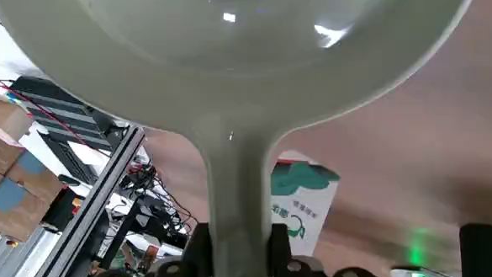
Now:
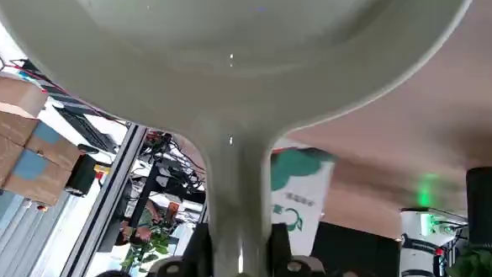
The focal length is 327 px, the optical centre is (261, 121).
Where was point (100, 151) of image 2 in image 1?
[81, 183]
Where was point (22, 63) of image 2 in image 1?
[10, 84]
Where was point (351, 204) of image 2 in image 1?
[339, 258]
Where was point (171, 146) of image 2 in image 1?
[155, 182]
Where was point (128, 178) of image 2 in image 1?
[104, 211]
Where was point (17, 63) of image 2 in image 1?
[5, 83]
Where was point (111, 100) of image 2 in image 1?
[58, 86]
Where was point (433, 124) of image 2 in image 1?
[425, 173]
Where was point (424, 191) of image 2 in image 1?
[415, 247]
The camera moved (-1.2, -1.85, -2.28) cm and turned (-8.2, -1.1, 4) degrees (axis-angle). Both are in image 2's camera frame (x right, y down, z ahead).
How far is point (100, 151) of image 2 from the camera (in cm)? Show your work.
In image 1: (81, 183)
Lens distortion: small
Without the rotation = (81, 183) rotated by (8.2, 1.1, -4) degrees = (95, 147)
Parallax in x = 95 - 100 = -5 px, too small to triangulate
Depth: about 156.0 cm
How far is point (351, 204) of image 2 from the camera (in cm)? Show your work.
In image 1: (339, 258)
Lens distortion: small
Without the rotation = (339, 258) rotated by (8.2, 1.1, -4) degrees = (349, 201)
Parallax in y = 201 - 204 = -3 px, too small to triangulate
Depth: about 144.0 cm
